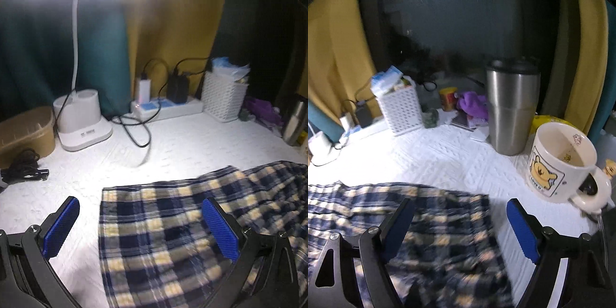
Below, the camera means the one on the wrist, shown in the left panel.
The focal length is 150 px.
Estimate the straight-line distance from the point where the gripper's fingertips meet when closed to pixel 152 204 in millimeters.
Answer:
49

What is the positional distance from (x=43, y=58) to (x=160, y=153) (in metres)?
0.28

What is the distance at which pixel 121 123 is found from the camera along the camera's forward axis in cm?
30.2

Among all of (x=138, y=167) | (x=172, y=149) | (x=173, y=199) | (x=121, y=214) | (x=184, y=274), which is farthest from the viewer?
(x=172, y=149)

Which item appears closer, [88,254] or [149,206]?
[88,254]

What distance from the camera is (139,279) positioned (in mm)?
104

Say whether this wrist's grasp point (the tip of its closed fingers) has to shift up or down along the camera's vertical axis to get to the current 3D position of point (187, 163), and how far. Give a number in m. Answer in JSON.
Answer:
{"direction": "up", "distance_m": 0.023}

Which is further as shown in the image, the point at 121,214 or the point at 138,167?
the point at 138,167

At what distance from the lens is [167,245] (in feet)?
0.45

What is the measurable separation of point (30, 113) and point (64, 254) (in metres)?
0.27

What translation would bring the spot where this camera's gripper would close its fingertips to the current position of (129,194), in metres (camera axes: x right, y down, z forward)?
(-0.019, 0.014, 0.048)

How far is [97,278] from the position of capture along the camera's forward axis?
0.325ft

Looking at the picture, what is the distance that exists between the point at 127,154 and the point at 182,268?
188 millimetres

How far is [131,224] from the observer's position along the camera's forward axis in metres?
0.15

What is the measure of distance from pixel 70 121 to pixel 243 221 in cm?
32.6

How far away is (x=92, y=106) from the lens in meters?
0.25

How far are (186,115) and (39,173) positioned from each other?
0.35 meters

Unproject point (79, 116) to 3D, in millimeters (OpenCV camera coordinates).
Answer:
(-137, -71, 240)

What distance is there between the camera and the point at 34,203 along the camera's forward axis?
14.2cm

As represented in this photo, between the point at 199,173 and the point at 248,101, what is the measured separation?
0.40 metres

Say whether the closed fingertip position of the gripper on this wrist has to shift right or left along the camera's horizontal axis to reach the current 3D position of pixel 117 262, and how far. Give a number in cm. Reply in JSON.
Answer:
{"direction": "left", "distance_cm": 2.3}

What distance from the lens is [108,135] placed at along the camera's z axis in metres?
0.26

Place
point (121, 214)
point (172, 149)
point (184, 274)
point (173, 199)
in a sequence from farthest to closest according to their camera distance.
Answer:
point (172, 149) > point (173, 199) > point (121, 214) > point (184, 274)

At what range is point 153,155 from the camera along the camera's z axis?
241 mm

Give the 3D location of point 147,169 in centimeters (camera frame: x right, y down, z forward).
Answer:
(-1.0, 2.3, 21.9)

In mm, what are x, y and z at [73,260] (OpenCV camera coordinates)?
(-83, 114, 107)

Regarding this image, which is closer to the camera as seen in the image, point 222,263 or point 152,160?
point 222,263
